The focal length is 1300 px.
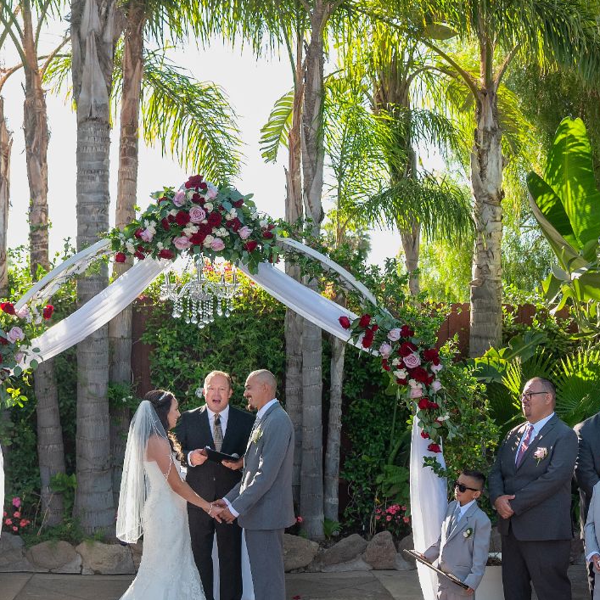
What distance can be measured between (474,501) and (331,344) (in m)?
4.80

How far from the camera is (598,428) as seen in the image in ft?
30.5

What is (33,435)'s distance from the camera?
13.4 meters

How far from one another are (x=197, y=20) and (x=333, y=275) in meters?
4.57

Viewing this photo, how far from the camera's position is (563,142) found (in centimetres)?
1428

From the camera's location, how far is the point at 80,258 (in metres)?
10.3

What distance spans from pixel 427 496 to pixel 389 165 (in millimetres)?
8191

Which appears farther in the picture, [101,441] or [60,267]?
[101,441]

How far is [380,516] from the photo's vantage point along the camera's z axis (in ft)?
43.3

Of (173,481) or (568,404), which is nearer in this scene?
(173,481)

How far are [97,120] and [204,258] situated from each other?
2.70m

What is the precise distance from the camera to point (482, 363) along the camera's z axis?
1279 cm

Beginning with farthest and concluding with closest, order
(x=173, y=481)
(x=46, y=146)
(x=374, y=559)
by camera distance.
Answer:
(x=46, y=146) → (x=374, y=559) → (x=173, y=481)

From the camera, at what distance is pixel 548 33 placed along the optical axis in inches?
534

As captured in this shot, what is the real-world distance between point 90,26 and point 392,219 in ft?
19.0

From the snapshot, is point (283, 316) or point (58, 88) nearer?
point (283, 316)

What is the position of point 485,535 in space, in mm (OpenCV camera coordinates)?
(1239, 1562, 8847)

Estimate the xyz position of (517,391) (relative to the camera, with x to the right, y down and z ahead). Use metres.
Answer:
(2.07, 0.86, 12.50)

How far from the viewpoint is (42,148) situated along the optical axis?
16.1 m

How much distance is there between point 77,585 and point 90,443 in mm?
1405

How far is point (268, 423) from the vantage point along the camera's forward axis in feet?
29.1

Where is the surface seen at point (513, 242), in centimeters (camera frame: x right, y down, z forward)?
(375, -102, 2289)

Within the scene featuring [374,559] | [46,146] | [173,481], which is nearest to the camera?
[173,481]
